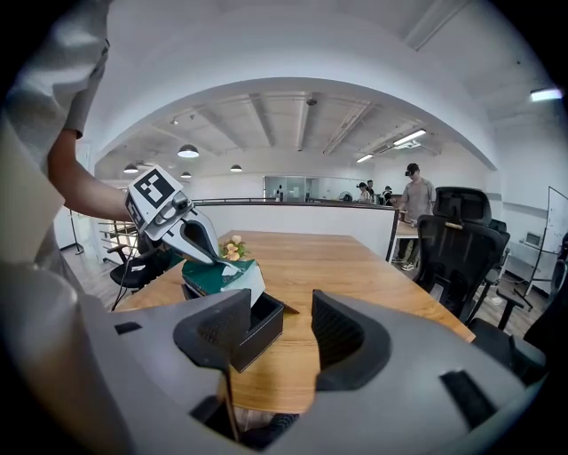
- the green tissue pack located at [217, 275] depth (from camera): 0.2 m.
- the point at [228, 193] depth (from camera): 5.9 m.
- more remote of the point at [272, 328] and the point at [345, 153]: The point at [345, 153].
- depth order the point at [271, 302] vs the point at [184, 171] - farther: The point at [184, 171].
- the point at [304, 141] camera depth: 5.4 m.
